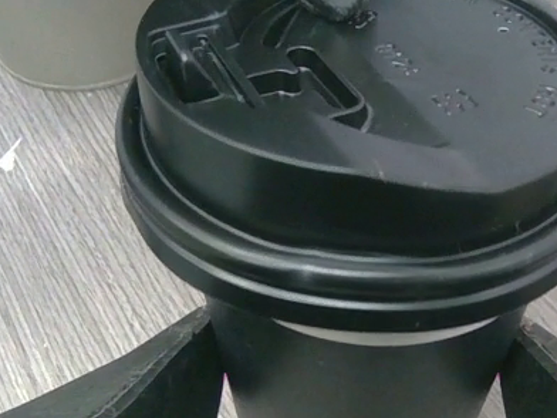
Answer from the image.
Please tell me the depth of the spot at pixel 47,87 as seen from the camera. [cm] 34.3 cm.
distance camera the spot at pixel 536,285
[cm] 8.1 cm.
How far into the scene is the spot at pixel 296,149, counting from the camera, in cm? 8.0 cm.
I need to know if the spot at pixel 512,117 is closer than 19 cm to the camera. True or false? True.
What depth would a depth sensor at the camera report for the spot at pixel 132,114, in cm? 10.5 cm.
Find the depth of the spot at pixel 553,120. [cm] 8.6 cm.
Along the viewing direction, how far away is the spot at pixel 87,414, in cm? 8.9 cm.
